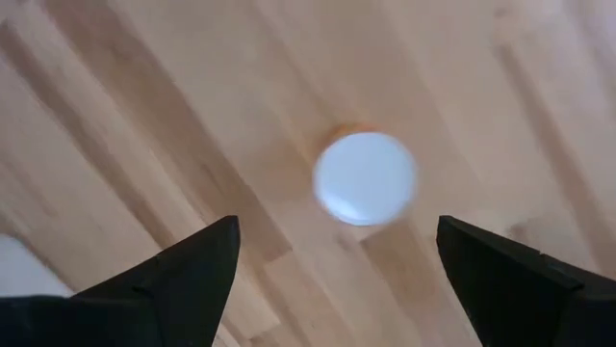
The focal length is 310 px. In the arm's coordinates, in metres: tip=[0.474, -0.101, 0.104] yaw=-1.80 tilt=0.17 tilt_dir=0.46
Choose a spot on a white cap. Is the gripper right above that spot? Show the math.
White cap: pixel (364, 169)
Spot straight below the gripper: (344, 194)
Error right in the image ≈ 0.009 m
Error up in the image ≈ 0.012 m
Image right, in the arm's axes = (cos(yaw), sin(yaw)) = (cos(-1.80), sin(-1.80)) = (-0.227, -0.974)
Image up, in the arm's axes = (-sin(yaw), cos(yaw)) = (0.974, -0.227)
Move = error right × image right + error up × image up = 0.009 × (-0.227, -0.974) + 0.012 × (0.974, -0.227) = (0.010, -0.011) m
New position = tip + move = (0.474, -0.101) + (0.010, -0.011) = (0.484, -0.112) m
Length of the move = √(0.010² + (-0.011)²) = 0.015 m
Lined up (within 0.02 m)? 0.015 < 0.02, so yes
